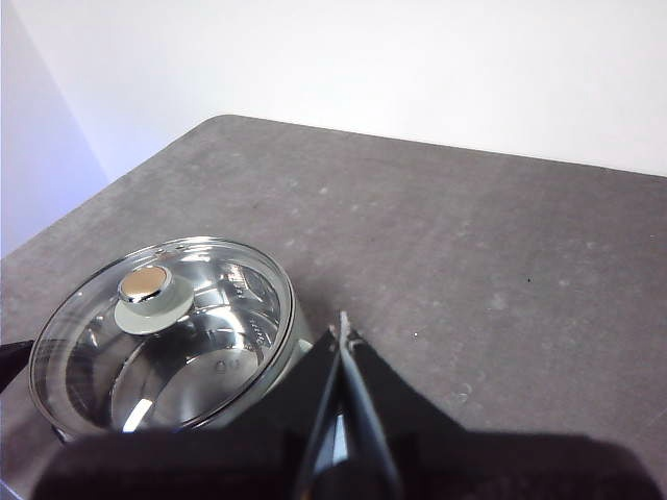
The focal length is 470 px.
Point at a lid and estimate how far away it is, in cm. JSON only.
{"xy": [165, 372], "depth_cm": 55.0}
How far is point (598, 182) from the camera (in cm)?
72.1
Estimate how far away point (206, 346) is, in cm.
57.4
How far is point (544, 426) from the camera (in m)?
0.46
